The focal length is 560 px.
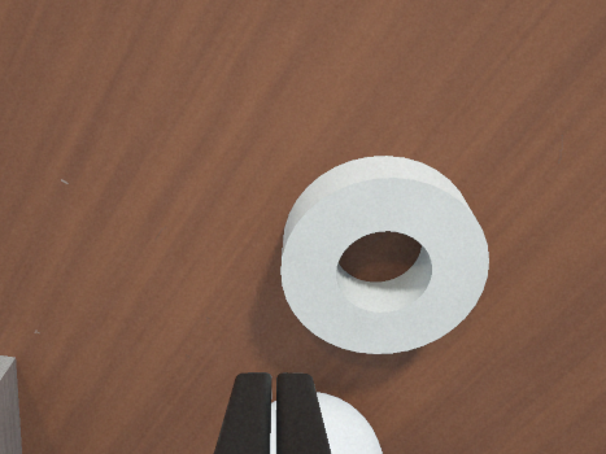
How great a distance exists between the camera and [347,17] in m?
0.17

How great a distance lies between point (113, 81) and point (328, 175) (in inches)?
2.99

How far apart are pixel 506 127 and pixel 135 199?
0.421 feet

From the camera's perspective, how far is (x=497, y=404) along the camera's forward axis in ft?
0.79

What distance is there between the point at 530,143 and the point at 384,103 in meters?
0.05

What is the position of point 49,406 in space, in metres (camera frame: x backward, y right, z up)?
(-0.245, -0.110, -0.078)

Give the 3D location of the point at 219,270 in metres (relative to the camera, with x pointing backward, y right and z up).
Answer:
(-0.212, -0.031, -0.016)

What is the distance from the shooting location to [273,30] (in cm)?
17.2

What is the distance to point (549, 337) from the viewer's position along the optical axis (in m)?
0.23

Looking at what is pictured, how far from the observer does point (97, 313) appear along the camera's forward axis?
0.22 m

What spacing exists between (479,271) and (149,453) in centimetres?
17.1

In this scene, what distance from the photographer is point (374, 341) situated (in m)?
0.20

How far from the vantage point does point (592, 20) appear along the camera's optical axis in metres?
0.17

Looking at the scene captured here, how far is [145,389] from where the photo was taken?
0.24 meters

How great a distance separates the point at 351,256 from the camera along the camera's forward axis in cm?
20.8

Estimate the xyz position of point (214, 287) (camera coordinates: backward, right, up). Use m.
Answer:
(-0.215, -0.034, -0.023)
